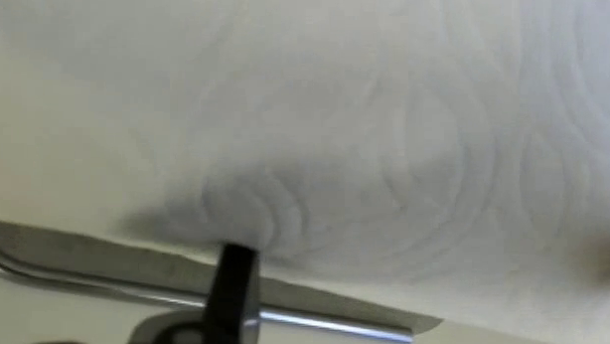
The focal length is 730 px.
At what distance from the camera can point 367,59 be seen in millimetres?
131

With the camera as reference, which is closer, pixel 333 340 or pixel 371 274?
pixel 371 274

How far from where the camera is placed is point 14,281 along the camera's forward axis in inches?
8.17

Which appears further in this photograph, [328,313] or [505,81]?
[328,313]

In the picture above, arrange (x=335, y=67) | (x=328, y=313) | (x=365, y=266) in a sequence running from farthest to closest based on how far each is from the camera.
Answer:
1. (x=328, y=313)
2. (x=365, y=266)
3. (x=335, y=67)

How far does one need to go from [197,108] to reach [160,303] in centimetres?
10.9

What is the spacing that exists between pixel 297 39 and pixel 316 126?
0.056 ft

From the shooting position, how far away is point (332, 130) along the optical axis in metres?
0.14

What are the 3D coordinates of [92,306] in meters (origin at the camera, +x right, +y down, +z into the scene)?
(-0.063, 0.040, 0.216)

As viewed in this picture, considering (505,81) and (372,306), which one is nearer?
(505,81)

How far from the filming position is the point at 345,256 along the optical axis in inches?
6.00

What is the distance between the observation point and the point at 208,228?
14.5 cm

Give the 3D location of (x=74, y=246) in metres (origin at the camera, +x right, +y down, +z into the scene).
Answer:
(-0.067, 0.022, 0.214)

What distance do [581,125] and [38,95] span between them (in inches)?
4.06

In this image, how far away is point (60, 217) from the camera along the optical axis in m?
0.14

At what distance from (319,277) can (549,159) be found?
5.4cm

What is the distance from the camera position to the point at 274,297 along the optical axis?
0.789 ft

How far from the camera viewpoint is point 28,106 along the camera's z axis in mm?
125

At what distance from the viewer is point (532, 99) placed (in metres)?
0.14

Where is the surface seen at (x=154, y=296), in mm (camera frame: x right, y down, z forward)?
(-46, 38, 221)

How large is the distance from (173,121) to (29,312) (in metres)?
0.10

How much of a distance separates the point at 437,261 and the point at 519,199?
2.2 centimetres

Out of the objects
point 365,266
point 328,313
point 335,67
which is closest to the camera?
point 335,67
